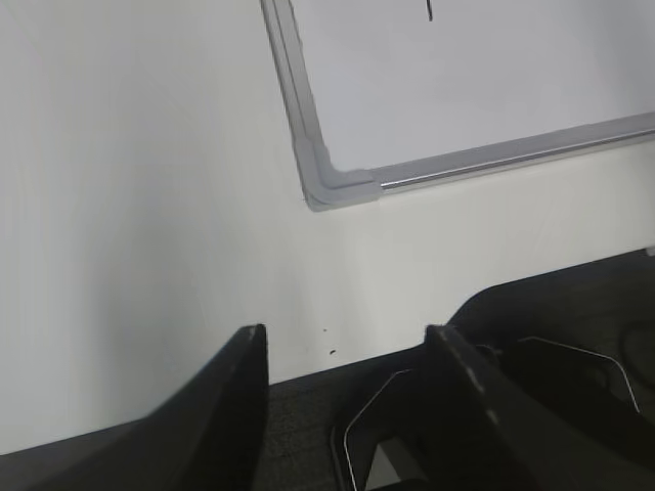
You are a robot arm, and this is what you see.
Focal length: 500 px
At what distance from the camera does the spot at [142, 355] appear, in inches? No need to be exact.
13 in.
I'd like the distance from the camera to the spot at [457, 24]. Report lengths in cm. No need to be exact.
36 cm.
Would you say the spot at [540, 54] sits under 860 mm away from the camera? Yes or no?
Yes.
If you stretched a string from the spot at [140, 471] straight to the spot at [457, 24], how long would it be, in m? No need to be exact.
0.37 m.
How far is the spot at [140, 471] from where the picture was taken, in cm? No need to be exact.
7 cm.
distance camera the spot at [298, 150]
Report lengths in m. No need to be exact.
0.34 m.
